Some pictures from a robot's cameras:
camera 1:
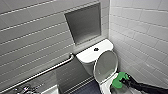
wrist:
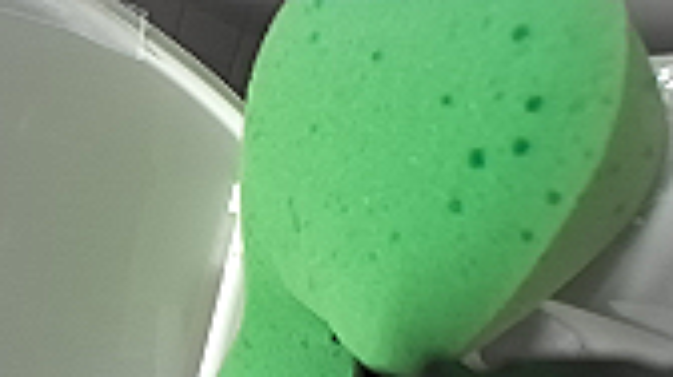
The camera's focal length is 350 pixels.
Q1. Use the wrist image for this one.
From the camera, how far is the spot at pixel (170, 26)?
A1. Somewhere near 16.9 inches.

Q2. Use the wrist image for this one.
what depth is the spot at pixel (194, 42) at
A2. It's roughly 17.7 inches from the lens.

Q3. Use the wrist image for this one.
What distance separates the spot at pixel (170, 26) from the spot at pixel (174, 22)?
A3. Roughly 0.3 inches.

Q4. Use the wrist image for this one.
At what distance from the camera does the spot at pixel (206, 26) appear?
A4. 17.6 inches, roughly.

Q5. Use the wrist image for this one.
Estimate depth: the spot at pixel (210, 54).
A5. Close to 18.3 inches.

